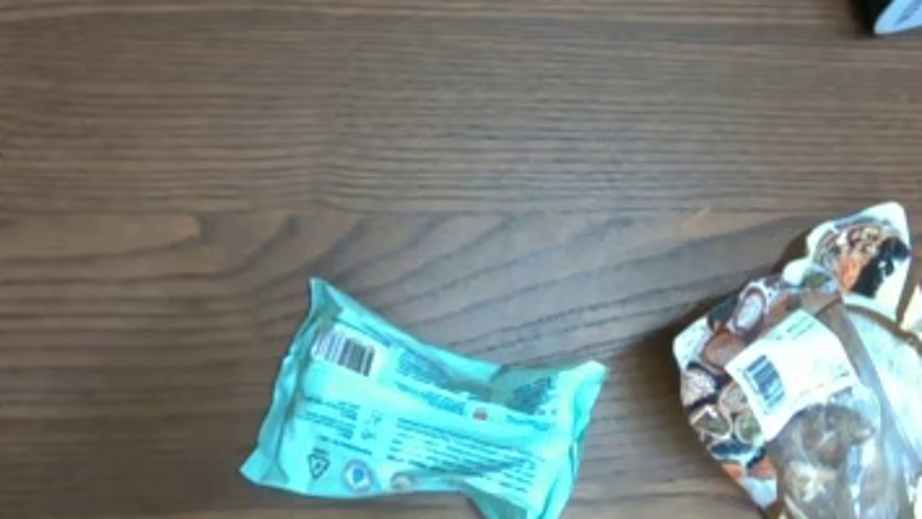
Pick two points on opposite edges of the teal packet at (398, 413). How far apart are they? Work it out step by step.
Real size ≈ 12.6 cm
Edge pixels: (278, 377), (576, 468)
Size in the image = √((576 − 278)² + (468 − 377)²) = 312 px
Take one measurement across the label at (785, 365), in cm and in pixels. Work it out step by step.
Real size ≈ 3.5 cm
Edge pixels: (765, 335), (812, 404)
Size in the image = √((812 − 765)² + (404 − 335)²) = 83 px
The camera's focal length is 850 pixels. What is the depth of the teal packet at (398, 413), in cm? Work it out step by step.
Distance from the camera = focal length × real size ÷ size in the image = 850 × 12.6 ÷ 312 = 34.3 cm
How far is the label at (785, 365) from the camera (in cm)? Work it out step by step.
Distance from the camera = focal length × real size ÷ size in the image = 850 × 3.5 ÷ 83 = 35.8 cm
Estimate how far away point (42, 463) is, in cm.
33.5
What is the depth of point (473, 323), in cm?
36.6
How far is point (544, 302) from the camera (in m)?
0.372
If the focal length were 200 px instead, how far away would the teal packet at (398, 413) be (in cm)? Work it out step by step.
Distance from the camera = focal length × real size ÷ size in the image = 200 × 12.6 ÷ 312 = 8.1 cm
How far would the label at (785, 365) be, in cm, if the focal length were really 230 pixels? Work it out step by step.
Distance from the camera = focal length × real size ÷ size in the image = 230 × 3.5 ÷ 83 = 9.7 cm
